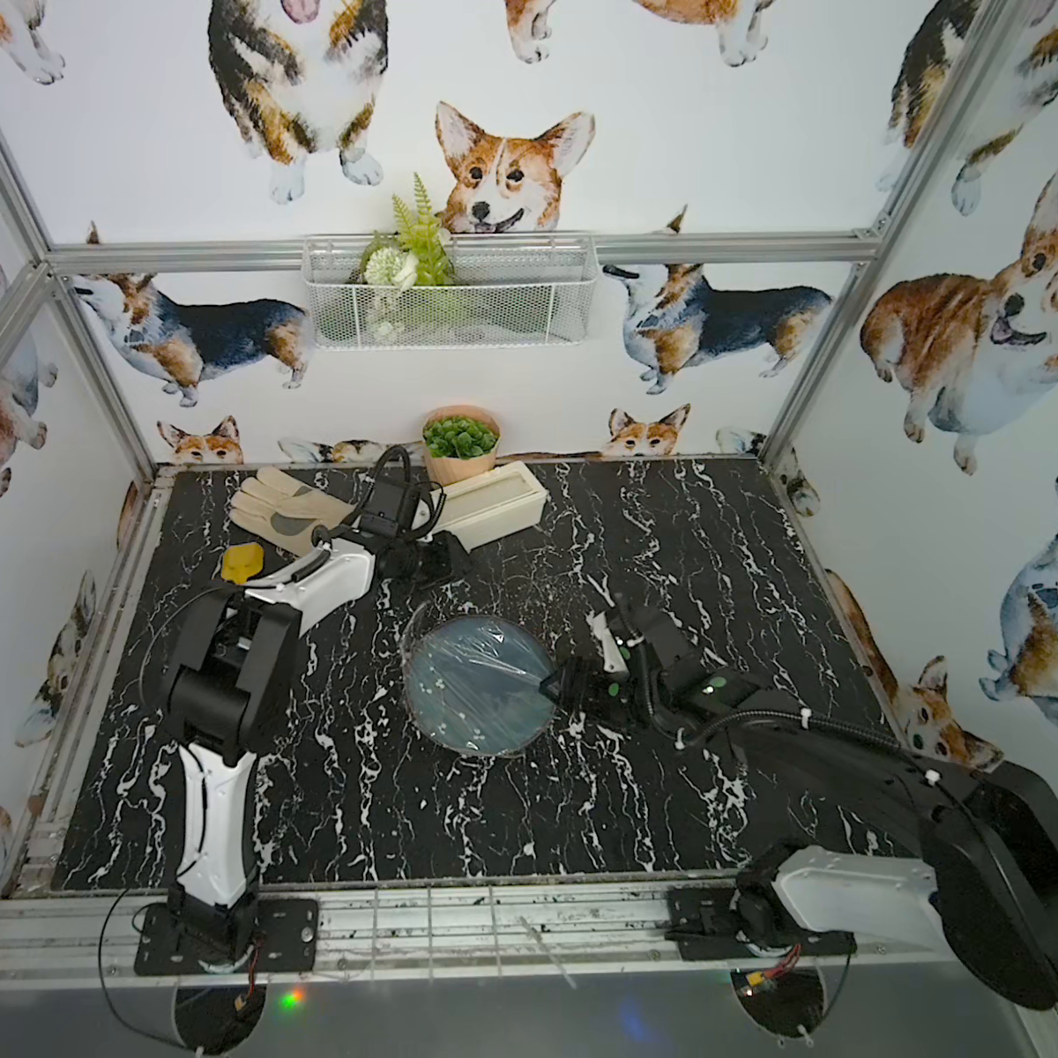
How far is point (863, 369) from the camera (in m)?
1.02
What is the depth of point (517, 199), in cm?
90.1
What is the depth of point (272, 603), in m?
0.57
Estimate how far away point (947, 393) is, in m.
0.87
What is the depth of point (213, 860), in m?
0.61
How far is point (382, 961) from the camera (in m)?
0.74
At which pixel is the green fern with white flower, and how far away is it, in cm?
(411, 251), 83.6 cm
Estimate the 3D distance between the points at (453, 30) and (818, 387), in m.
0.80
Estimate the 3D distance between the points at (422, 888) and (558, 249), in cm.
85.6
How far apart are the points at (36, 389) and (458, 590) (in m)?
0.69
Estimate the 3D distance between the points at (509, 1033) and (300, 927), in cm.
25.8
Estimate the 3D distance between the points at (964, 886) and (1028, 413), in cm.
58.9
